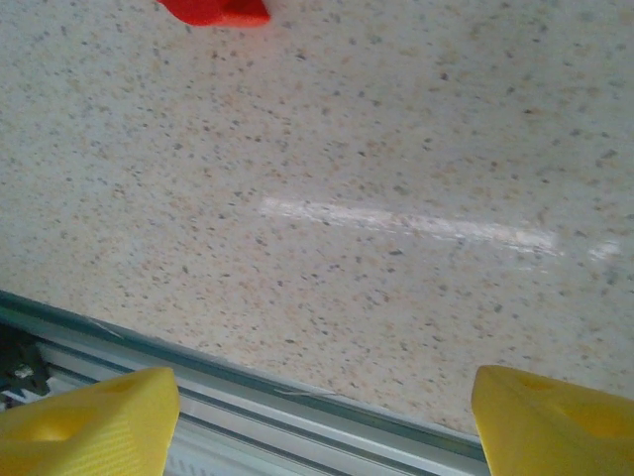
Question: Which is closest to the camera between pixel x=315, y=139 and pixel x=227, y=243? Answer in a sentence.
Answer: Checking pixel x=315, y=139 against pixel x=227, y=243, the one with less depth is pixel x=315, y=139.

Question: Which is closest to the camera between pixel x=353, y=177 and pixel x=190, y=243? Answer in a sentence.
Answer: Checking pixel x=353, y=177 against pixel x=190, y=243, the one with less depth is pixel x=353, y=177.

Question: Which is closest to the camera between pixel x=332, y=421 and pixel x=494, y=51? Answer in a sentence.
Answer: Checking pixel x=332, y=421 against pixel x=494, y=51, the one with less depth is pixel x=494, y=51.

